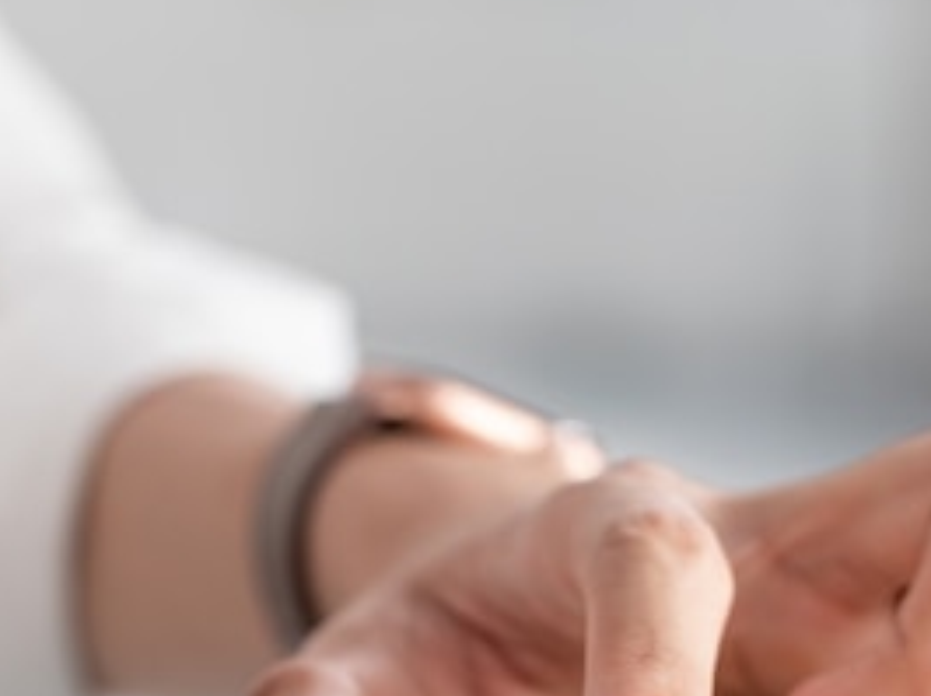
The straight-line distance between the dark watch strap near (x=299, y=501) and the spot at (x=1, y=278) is 4 in.
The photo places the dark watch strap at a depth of 25 in.
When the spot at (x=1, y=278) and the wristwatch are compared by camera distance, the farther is the spot at (x=1, y=278).
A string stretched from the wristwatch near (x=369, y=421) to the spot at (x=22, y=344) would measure 4 in.
